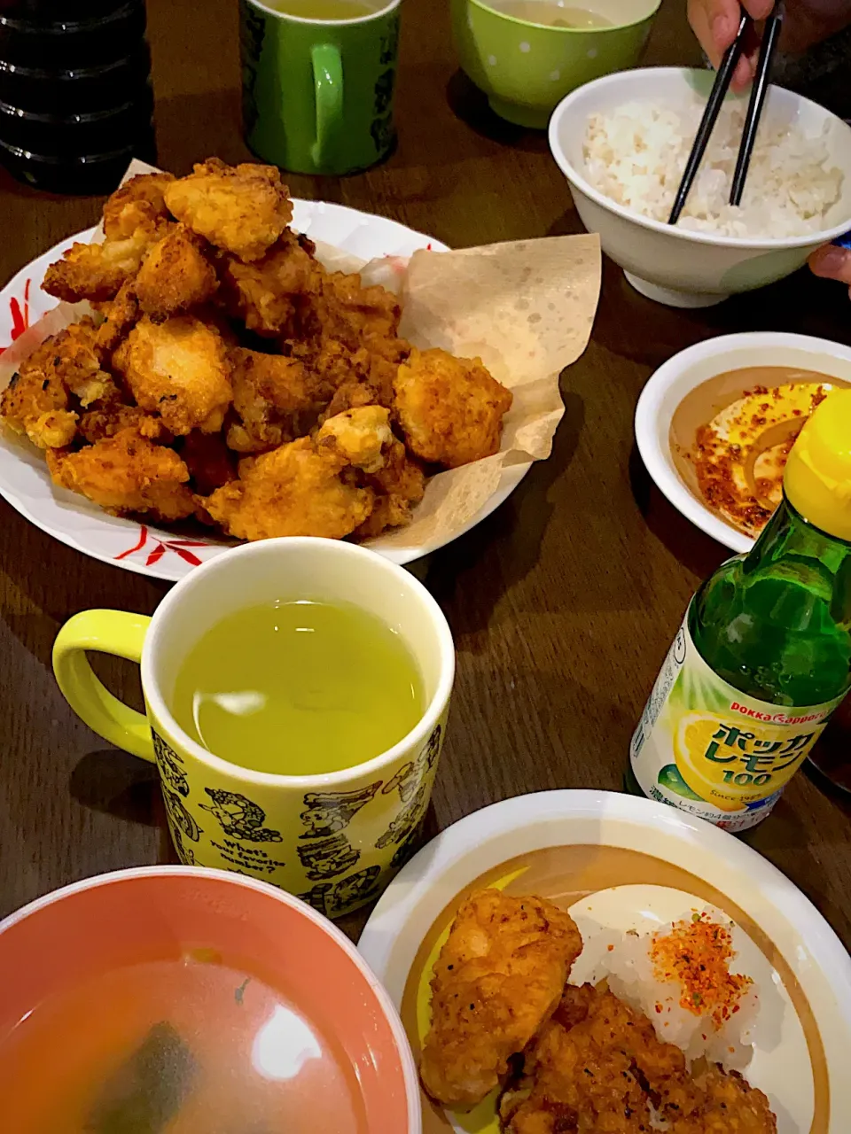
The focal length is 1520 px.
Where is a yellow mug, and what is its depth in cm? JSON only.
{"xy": [264, 806], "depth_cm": 38.5}
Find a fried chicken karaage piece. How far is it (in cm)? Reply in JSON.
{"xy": [493, 991], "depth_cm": 40.2}
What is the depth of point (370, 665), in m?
0.442
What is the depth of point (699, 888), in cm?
45.0
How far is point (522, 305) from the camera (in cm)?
58.6
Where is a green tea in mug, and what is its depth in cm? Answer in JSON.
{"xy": [299, 688], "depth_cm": 43.4}
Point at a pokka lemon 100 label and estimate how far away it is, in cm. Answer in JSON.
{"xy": [718, 741], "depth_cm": 43.3}
